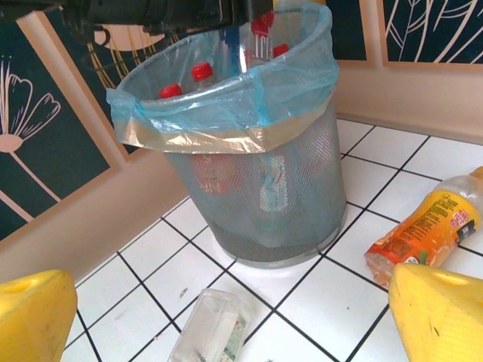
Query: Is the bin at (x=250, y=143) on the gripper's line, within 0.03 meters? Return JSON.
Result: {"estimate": false}
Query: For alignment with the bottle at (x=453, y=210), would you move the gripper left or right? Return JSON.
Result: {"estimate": "right"}
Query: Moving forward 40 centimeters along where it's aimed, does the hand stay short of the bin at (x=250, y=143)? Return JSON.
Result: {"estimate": false}
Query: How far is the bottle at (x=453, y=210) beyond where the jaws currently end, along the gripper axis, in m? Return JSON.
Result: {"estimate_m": 0.243}
